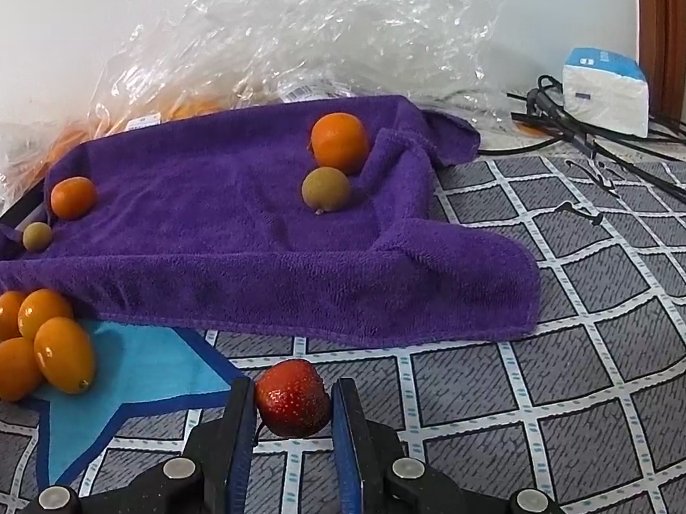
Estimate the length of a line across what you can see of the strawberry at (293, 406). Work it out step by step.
Real span ≈ 2.2 cm
Edges: (278, 362), (305, 437)
Apparent span = √((305 - 278)² + (437 - 362)²) = 80 px
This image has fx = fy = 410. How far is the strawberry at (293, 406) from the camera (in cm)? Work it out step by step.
Distance = focal length × real span / apparent span = 410 × 2.2 / 80 = 11.3 cm
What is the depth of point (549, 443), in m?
0.113
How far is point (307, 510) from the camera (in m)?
0.119
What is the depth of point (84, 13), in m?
0.392
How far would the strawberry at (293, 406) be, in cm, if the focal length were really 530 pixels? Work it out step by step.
Distance = focal length × real span / apparent span = 530 × 2.2 / 80 = 14.6 cm
